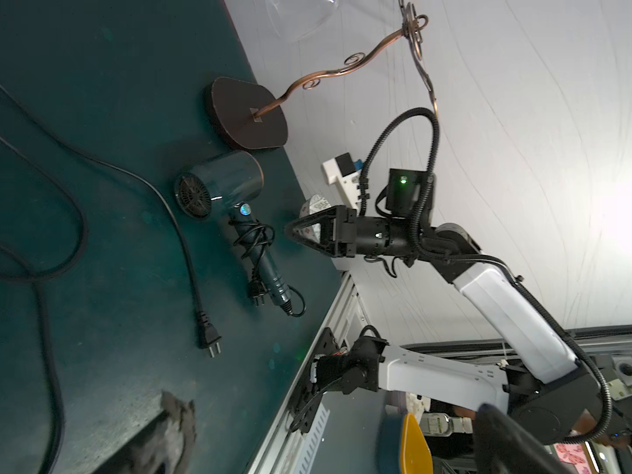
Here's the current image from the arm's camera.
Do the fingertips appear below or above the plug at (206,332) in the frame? below
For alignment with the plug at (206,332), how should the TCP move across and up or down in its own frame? 16.3 cm left, then 17.1 cm down
